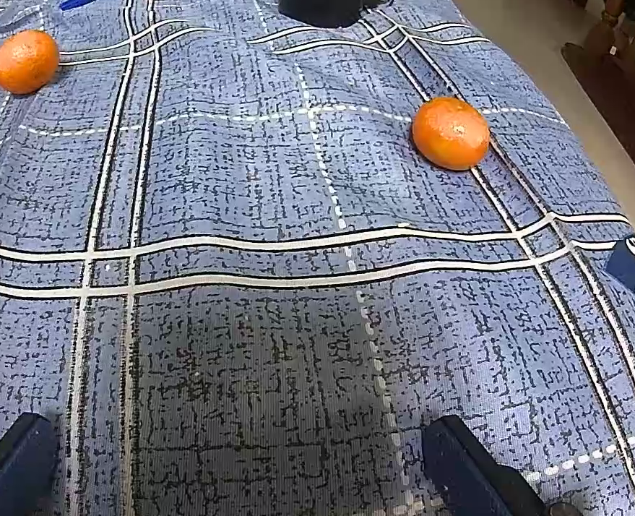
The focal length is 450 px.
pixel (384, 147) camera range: 18 cm
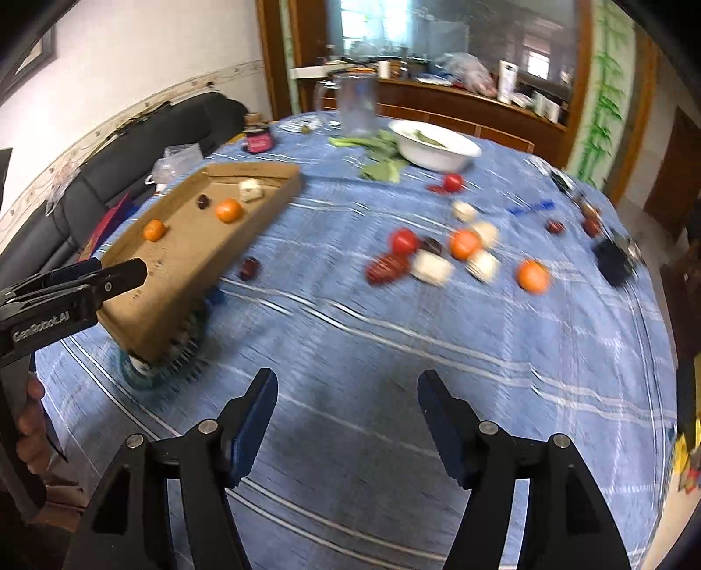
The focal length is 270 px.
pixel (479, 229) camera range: 25 cm
